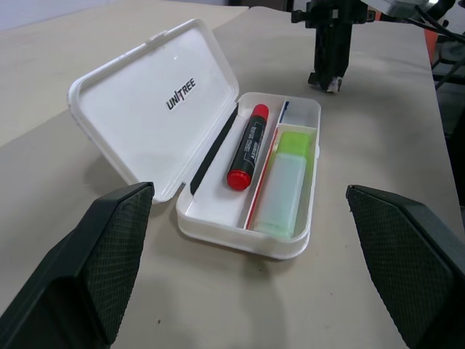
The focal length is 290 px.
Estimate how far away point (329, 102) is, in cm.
33.4
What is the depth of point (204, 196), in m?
0.22
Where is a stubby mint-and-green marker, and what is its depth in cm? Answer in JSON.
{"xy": [285, 182], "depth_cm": 21.1}
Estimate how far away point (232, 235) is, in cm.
17.3
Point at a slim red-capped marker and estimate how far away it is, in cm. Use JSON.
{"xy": [247, 147], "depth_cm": 23.5}
